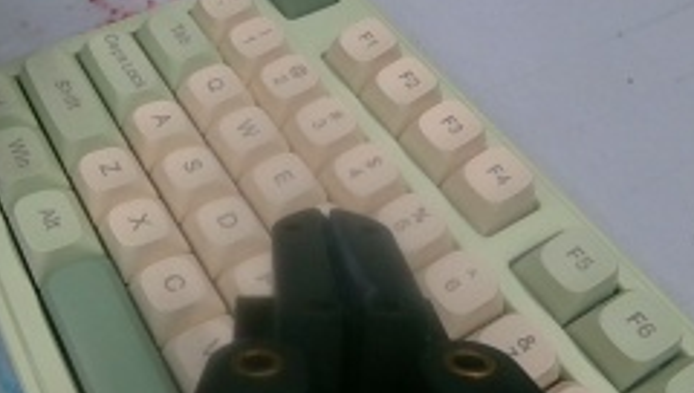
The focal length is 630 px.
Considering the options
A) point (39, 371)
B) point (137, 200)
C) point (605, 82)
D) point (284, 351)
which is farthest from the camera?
point (605, 82)

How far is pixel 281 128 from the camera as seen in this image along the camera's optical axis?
176mm

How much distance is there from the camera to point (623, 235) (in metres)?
0.210

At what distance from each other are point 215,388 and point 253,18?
0.146 meters

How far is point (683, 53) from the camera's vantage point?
0.274 meters

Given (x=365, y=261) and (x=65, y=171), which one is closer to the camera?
(x=365, y=261)

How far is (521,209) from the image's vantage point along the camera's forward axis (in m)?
0.165

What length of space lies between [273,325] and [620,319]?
0.094 metres

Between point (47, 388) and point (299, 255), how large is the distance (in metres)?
0.076

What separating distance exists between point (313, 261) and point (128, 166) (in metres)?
0.088

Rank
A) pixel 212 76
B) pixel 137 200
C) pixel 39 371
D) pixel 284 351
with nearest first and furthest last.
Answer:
1. pixel 284 351
2. pixel 39 371
3. pixel 137 200
4. pixel 212 76

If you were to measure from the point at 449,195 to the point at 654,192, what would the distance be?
0.096m

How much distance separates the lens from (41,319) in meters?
0.135

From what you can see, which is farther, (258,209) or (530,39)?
(530,39)

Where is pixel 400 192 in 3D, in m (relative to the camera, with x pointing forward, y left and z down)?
(0.161, -0.013, -0.001)

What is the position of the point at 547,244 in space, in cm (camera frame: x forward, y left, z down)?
(15.2, -4.6, 1.1)

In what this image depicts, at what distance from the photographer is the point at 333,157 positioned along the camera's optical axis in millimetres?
167

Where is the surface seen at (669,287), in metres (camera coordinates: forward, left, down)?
(0.200, -0.096, 0.028)

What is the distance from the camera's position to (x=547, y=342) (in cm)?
13.9

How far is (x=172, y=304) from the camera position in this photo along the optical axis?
0.441ft

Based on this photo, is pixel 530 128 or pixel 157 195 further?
pixel 530 128

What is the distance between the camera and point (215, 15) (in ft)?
0.627

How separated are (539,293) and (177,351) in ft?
0.277
